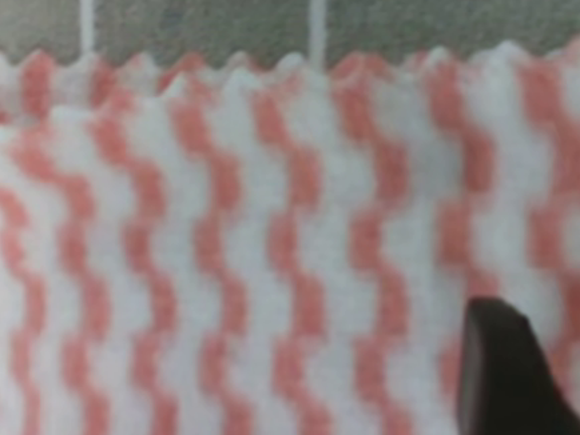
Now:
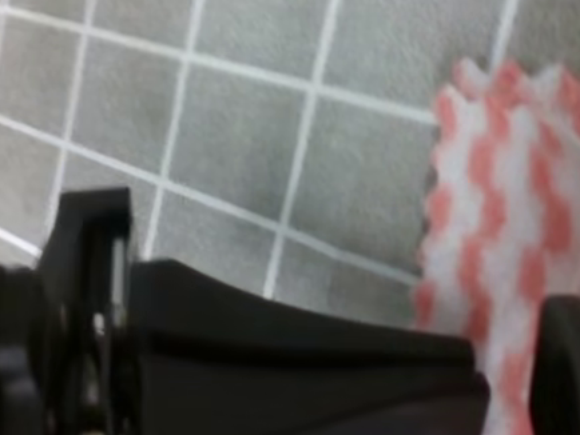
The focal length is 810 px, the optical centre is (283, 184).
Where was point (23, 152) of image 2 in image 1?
out of view
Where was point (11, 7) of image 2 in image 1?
out of view
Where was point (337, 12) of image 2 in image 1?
out of view
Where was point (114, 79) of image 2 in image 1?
out of view
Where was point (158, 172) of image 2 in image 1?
out of view
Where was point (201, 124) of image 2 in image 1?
out of view
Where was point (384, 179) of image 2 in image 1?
out of view
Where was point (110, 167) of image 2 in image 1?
out of view
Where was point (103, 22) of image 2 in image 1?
out of view
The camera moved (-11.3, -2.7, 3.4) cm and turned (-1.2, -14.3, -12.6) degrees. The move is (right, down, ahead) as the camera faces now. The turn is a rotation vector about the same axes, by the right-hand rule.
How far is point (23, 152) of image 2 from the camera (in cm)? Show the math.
In image 1: out of view, so can't triangulate
Estimated depth ≈ 28.9 cm
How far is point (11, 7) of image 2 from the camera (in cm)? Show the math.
In image 1: out of view, so can't triangulate
Estimated depth ≈ 29.4 cm
